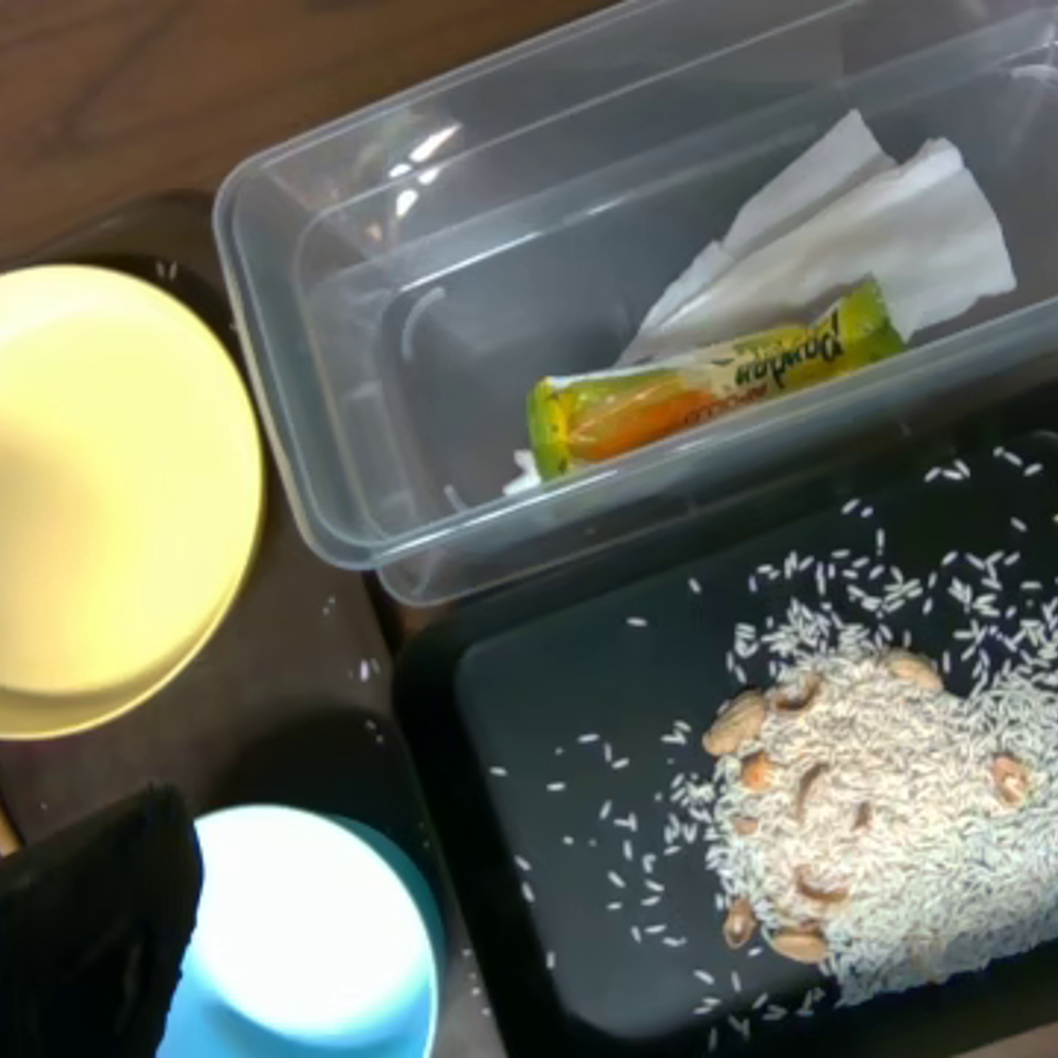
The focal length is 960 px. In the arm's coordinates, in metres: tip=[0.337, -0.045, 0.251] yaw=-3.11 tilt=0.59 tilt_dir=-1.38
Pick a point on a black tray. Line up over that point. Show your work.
Black tray: pixel (536, 671)
Spot straight below the gripper: (734, 730)
Gap right in the picture ≈ -0.073 m
Gap up in the picture ≈ 0.020 m
Picture right, in the arm's axes = (cos(yaw), sin(yaw)) = (cos(-3.11), sin(-3.11)) = (-1.000, -0.032)
Picture up, in the arm's axes = (-sin(yaw), cos(yaw)) = (0.032, -1.000)
Move = gap right · picture right + gap up · picture up = -0.073 · (-1.000, -0.032) + 0.020 · (0.032, -1.000) = (0.074, -0.018) m
New position = tip + move = (0.337, -0.045) + (0.074, -0.018) = (0.411, -0.063) m
Length of the move = √(0.074² + (-0.018)²) = 0.076 m
Lined up before moving (within 0.02 m)? 0.076 ≥ 0.02, so no
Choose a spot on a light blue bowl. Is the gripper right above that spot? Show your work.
Light blue bowl: pixel (315, 950)
Spot straight below the gripper: (734, 730)
Gap right in the picture ≈ -0.155 m
Gap up in the picture ≈ -0.082 m
Picture right, in the arm's axes = (cos(yaw), sin(yaw)) = (cos(-3.11), sin(-3.11)) = (-1.000, -0.032)
Picture up, in the arm's axes = (-sin(yaw), cos(yaw)) = (0.032, -1.000)
Move = gap right · picture right + gap up · picture up = -0.155 · (-1.000, -0.032) + (-0.082) · (0.032, -1.000) = (0.152, 0.087) m
New position = tip + move = (0.337, -0.045) + (0.152, 0.087) = (0.489, 0.042) m
Length of the move = √(0.152² + 0.087²) = 0.175 m
Lined up (within 0.02 m)? 0.175 ≥ 0.02, so no
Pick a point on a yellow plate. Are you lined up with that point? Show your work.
Yellow plate: pixel (39, 483)
Spot straight below the gripper: (734, 730)
Gap right in the picture ≈ -0.282 m
Gap up in the picture ≈ 0.095 m
Picture right, in the arm's axes = (cos(yaw), sin(yaw)) = (cos(-3.11), sin(-3.11)) = (-1.000, -0.032)
Picture up, in the arm's axes = (-sin(yaw), cos(yaw)) = (0.032, -1.000)
Move = gap right · picture right + gap up · picture up = -0.282 · (-1.000, -0.032) + 0.095 · (0.032, -1.000) = (0.285, -0.086) m
New position = tip + move = (0.337, -0.045) + (0.285, -0.086) = (0.622, -0.131) m
Length of the move = √(0.285² + (-0.086)²) = 0.298 m
Lined up (within 0.02 m)? 0.298 ≥ 0.02, so no
